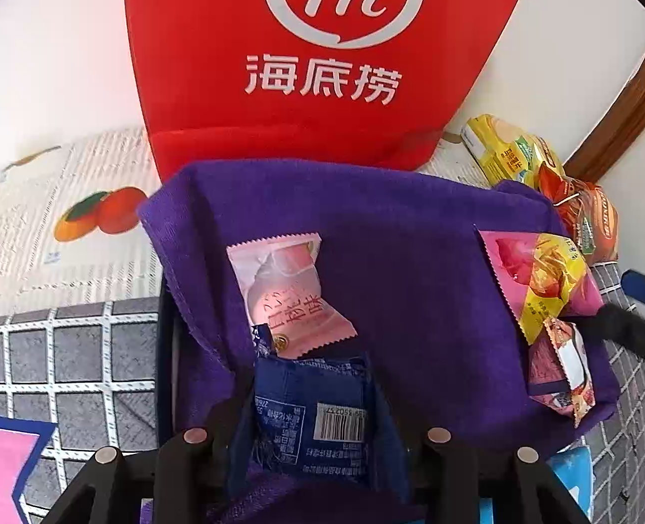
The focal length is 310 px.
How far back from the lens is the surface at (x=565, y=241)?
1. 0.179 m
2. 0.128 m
1.
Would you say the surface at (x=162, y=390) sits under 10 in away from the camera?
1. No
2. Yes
2.
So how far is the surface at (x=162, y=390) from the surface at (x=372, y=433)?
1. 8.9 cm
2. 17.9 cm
1.
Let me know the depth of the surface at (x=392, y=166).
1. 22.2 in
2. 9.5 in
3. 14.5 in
2.
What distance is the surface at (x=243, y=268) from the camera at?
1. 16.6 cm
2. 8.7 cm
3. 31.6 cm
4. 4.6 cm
1.
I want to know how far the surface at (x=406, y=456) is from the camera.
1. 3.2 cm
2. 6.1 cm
2.
